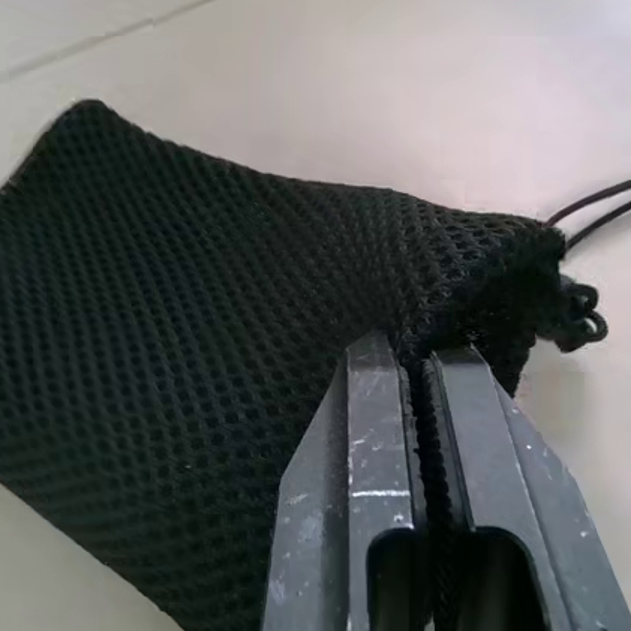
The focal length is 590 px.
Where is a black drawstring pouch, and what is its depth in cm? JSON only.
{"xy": [123, 343], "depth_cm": 11.2}
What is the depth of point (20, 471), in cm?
10.9
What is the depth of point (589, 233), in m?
0.158
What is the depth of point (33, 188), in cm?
13.7
